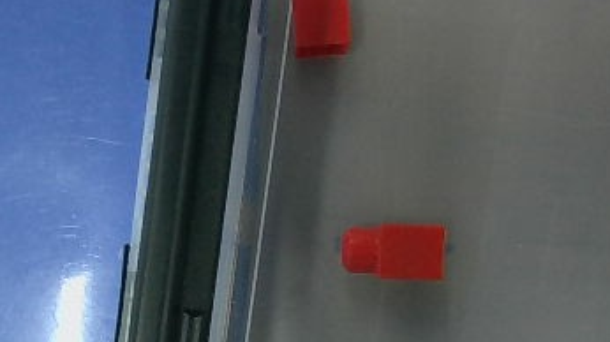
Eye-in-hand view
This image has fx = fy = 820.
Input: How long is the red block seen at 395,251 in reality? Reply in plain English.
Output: About 5.7 centimeters.
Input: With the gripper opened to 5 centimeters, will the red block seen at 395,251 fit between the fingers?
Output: Yes.
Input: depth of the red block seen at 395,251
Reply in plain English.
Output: That's 46.2 centimeters.
